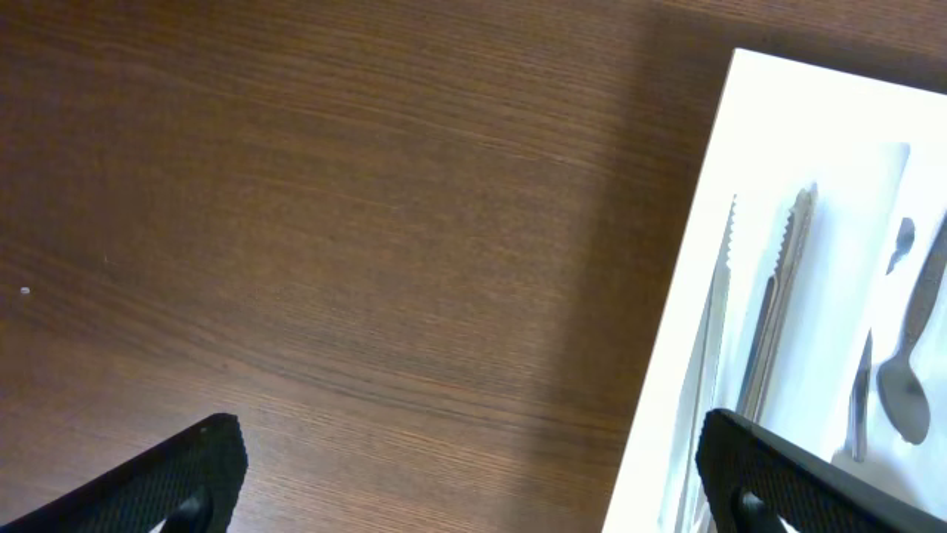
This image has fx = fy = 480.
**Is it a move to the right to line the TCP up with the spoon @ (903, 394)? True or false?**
True

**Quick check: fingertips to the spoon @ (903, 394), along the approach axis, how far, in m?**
The spoon @ (903, 394) lies ahead of the gripper tips, along the gripper axis, by 0.140 m.

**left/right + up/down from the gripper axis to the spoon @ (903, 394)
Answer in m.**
To center the spoon @ (903, 394) on the tool axis, the gripper moves 0.242 m to the right and 0.111 m down.

